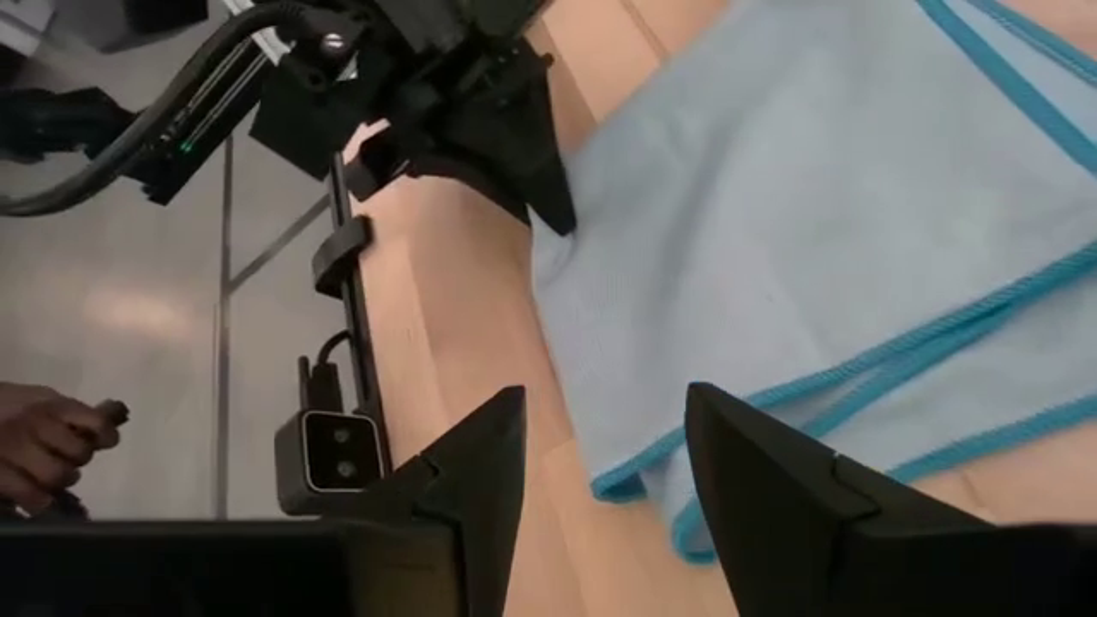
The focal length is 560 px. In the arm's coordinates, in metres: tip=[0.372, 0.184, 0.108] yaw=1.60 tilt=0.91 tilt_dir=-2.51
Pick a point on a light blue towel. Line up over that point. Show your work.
Light blue towel: at (828, 256)
Where the gripper would land: (771, 455)
Offset right in the picture: about 0.030 m
Offset up in the picture: about 0.070 m
Picture right, in the arm's axes = (cos(yaw), sin(yaw)) = (cos(1.60), sin(1.60)) = (-0.029, 1.000)
Picture up, in the arm's axes = (-sin(yaw), cos(yaw)) = (-1.000, -0.029)
Move = offset right * picture right + offset up * picture up = 0.030 * (-0.029, 1.000) + 0.070 * (-1.000, -0.029) = (-0.071, 0.028) m
New position = tip + move = (0.372, 0.184) + (-0.071, 0.028) = (0.301, 0.212) m
Length of the move = sqrt((-0.071)^2 + 0.028^2) = 0.076 m
Lined up before moving (within 0.02 m)? 0.076 >= 0.02, so no
